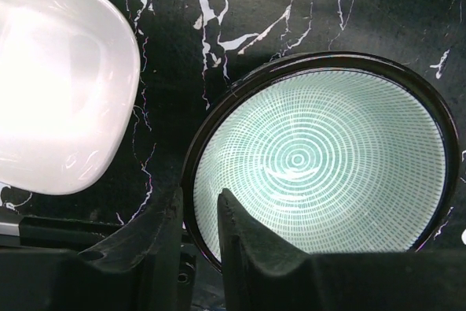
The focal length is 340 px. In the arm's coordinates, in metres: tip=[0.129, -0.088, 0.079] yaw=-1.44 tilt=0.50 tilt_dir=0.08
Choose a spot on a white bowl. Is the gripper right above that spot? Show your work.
White bowl: at (15, 62)
Spot straight below the gripper: (199, 194)
Gap right in the picture: about -0.099 m
Gap up in the picture: about 0.050 m
Picture right, in the arm's axes = (cos(yaw), sin(yaw)) = (cos(-1.44), sin(-1.44)) = (0.130, -0.991)
Picture up, in the arm's axes = (-sin(yaw), cos(yaw)) = (0.991, 0.130)
Move = gap right * picture right + gap up * picture up = -0.099 * (0.130, -0.991) + 0.050 * (0.991, 0.130) = (0.037, 0.105) m
New position = tip + move = (0.129, -0.088) + (0.037, 0.105) = (0.166, 0.017) m
Length of the move = sqrt(0.037^2 + 0.105^2) = 0.111 m
Lined up (within 0.02 m)? 0.111 >= 0.02, so no
